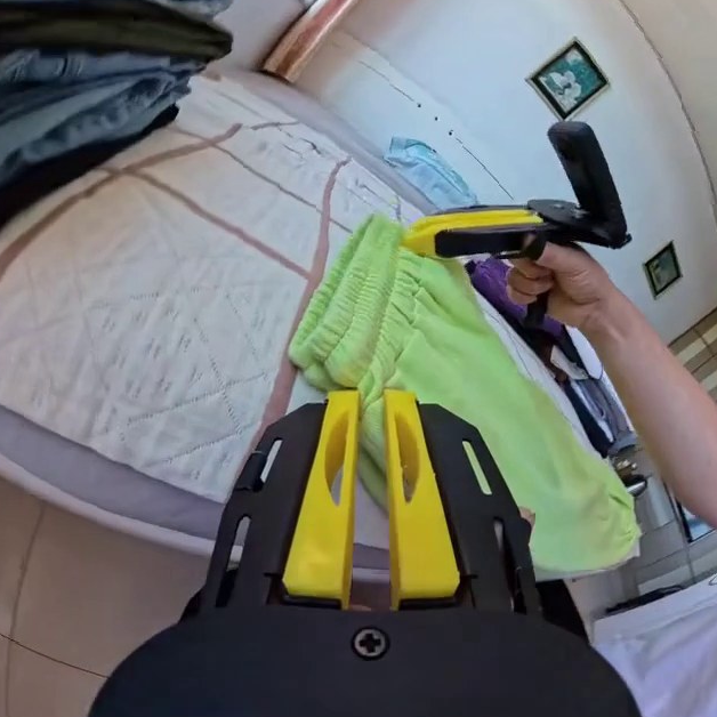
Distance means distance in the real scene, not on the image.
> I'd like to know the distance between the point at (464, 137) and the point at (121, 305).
about 2636 millimeters
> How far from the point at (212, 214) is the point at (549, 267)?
about 271 millimeters
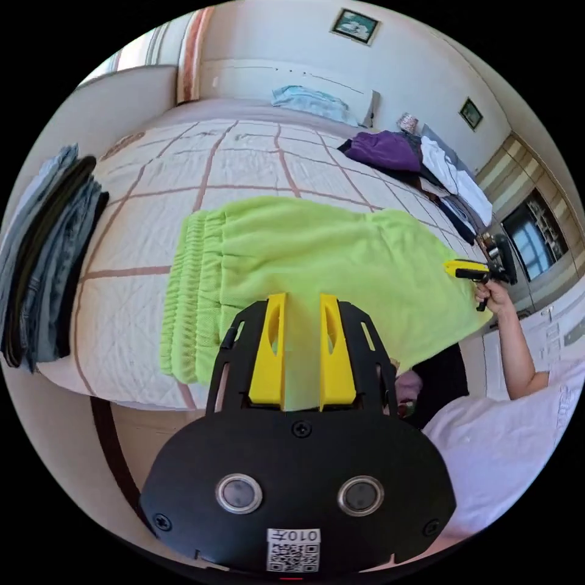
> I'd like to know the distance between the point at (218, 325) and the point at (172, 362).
about 56 millimeters
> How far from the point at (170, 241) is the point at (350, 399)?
about 279 millimeters
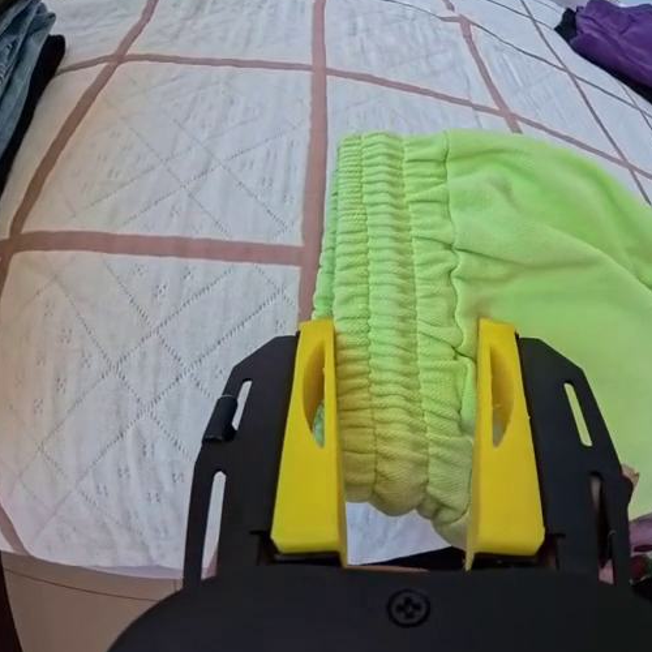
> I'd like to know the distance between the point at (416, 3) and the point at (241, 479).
about 575 millimeters
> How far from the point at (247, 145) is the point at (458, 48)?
about 314 millimeters
